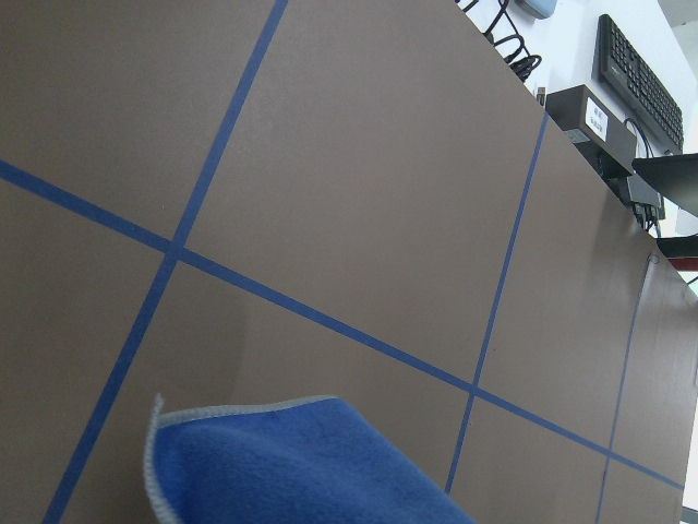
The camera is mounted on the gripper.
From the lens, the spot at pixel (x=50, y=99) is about 328 millimetres away.
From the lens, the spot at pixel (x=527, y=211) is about 685 millimetres away.
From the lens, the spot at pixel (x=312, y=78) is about 460 millimetres away.
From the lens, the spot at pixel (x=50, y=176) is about 328 millimetres away.
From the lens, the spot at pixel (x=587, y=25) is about 1001 millimetres away.
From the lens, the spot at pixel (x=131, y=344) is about 360 millimetres away.
